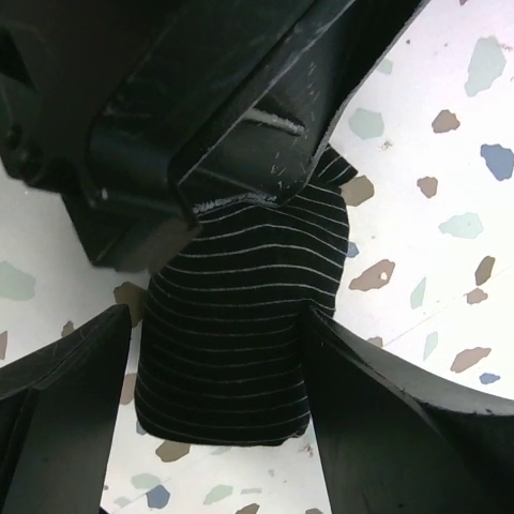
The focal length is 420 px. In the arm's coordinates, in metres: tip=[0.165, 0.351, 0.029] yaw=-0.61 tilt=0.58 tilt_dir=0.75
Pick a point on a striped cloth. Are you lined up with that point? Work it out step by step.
Striped cloth: pixel (220, 382)
Where the gripper would land: (211, 314)
Gap right in the image ≈ 0.000 m
Gap up in the image ≈ -0.014 m
Image right, in the arm's axes = (cos(yaw), sin(yaw)) = (cos(-0.61), sin(-0.61)) = (0.820, -0.573)
Image up, in the arm's axes = (-sin(yaw), cos(yaw)) = (0.573, 0.820)
Move = gap right × image right + gap up × image up = 0.000 × (0.820, -0.573) + (-0.014) × (0.573, 0.820) = (-0.008, -0.011) m
Goal = tip + move = (0.165, 0.351) + (-0.008, -0.011) = (0.157, 0.340) m
Distance to move = √((-0.008)² + (-0.011)²) = 0.014 m
Lined up (within 0.02 m)? 0.014 < 0.02, so yes
